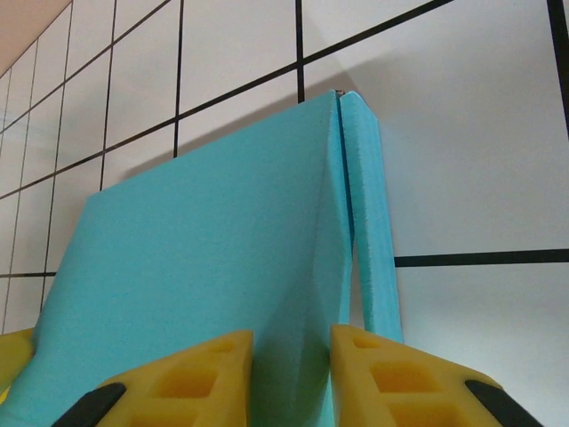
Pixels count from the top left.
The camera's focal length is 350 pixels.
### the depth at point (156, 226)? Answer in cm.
about 16 centimetres

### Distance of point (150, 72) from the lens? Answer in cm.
about 26 centimetres

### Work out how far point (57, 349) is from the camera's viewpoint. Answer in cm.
about 17 centimetres

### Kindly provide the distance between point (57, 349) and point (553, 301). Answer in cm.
about 21 centimetres

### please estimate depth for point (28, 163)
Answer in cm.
about 41 centimetres

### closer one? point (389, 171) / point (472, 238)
point (472, 238)

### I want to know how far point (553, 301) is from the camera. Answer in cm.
about 10 centimetres

